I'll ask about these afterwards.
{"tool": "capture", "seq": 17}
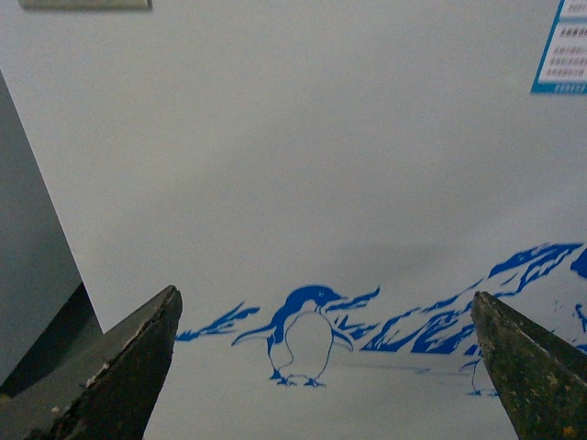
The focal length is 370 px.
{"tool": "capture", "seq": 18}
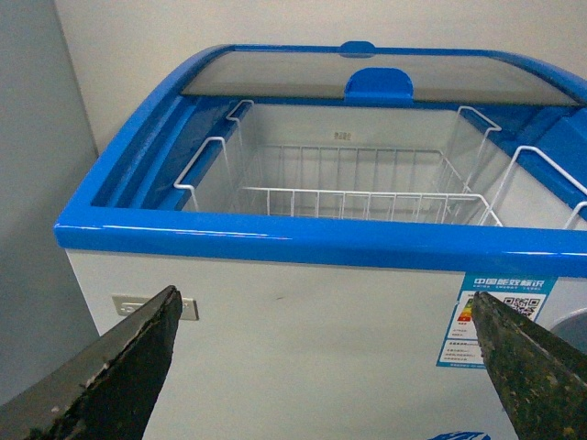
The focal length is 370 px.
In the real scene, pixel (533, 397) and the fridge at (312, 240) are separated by 182 millimetres, point to point.
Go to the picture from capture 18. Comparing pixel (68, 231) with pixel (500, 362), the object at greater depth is pixel (68, 231).
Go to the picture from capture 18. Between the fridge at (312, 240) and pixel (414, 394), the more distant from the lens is pixel (414, 394).
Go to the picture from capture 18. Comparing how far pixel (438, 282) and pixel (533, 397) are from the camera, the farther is pixel (438, 282).
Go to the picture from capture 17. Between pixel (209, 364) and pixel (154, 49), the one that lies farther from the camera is pixel (209, 364).
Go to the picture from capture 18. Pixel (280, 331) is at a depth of 303 millimetres.
